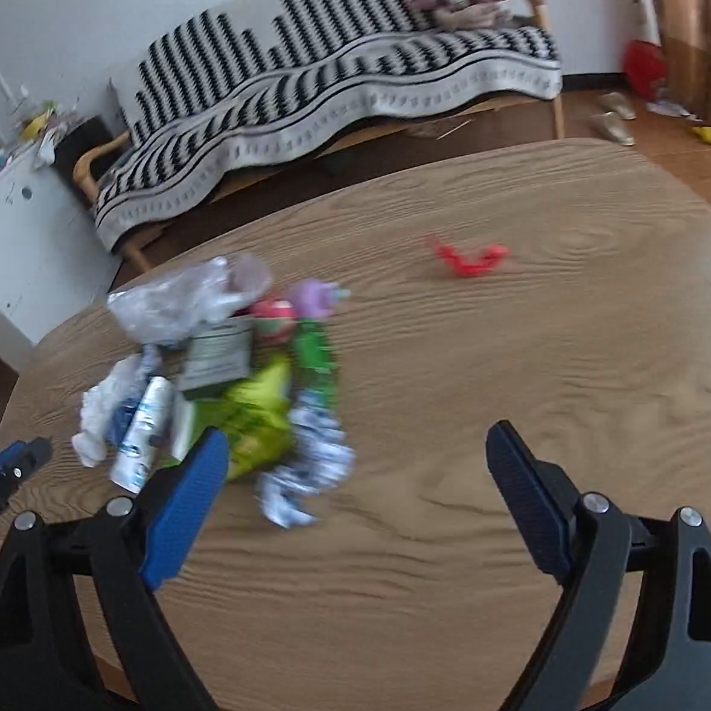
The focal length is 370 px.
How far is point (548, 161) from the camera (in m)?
0.380
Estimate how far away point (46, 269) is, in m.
1.162
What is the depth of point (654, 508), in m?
0.152
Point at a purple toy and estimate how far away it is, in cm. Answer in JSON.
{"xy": [315, 298], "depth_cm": 29.5}
